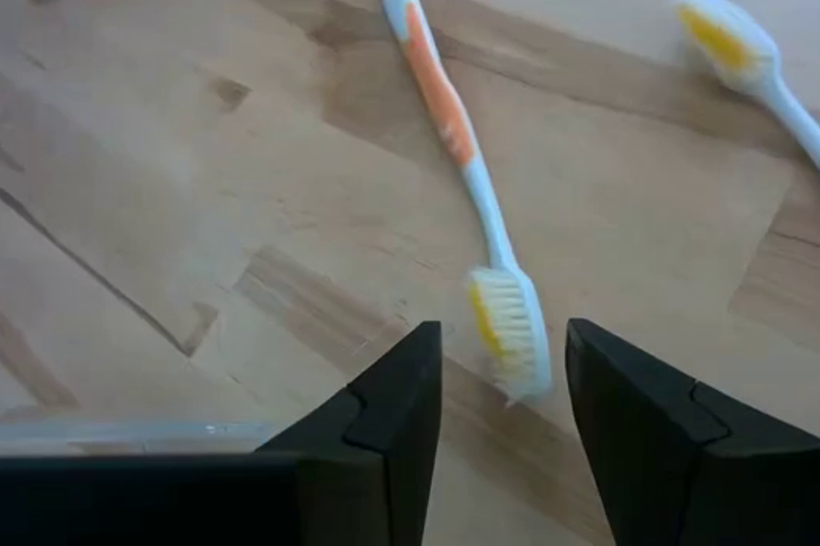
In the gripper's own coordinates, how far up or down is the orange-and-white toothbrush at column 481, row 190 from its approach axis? up: 2.3 centimetres
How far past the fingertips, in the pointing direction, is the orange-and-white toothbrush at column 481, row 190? 5.0 centimetres
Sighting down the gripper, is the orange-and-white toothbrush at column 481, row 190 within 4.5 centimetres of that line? yes
